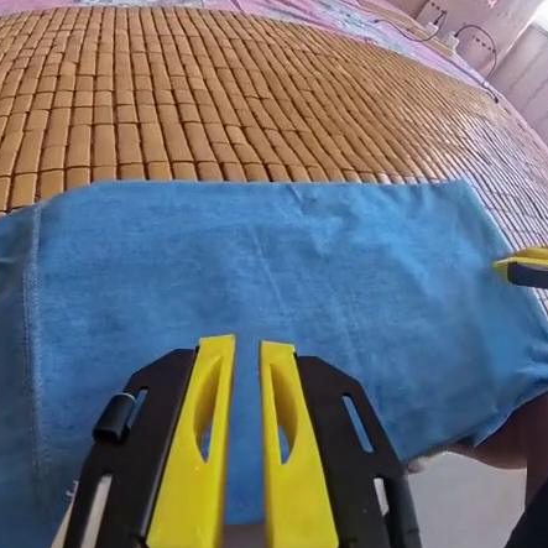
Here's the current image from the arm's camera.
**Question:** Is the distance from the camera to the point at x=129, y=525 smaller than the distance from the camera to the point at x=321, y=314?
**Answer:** yes

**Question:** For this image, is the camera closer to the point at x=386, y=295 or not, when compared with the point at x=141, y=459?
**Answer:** no

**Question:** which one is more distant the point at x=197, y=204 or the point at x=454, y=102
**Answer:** the point at x=454, y=102

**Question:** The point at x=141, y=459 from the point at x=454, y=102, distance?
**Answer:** roughly 116.7 centimeters

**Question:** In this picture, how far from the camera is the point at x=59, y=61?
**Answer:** roughly 45.8 centimeters

